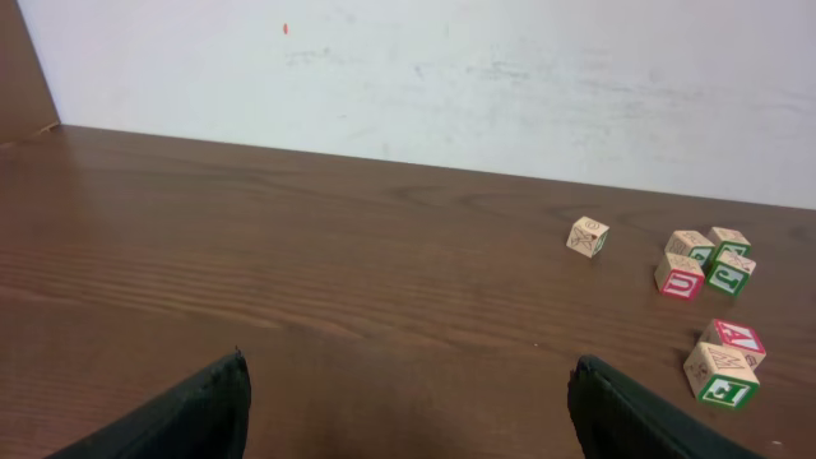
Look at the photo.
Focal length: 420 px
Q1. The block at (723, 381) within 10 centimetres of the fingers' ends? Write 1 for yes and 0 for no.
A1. 0

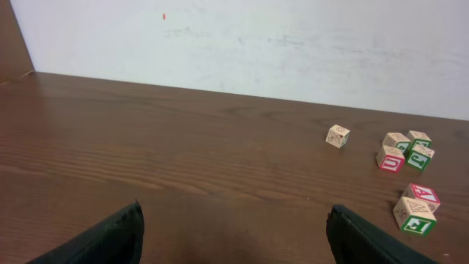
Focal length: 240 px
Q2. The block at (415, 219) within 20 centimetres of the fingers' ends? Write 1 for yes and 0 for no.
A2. 0

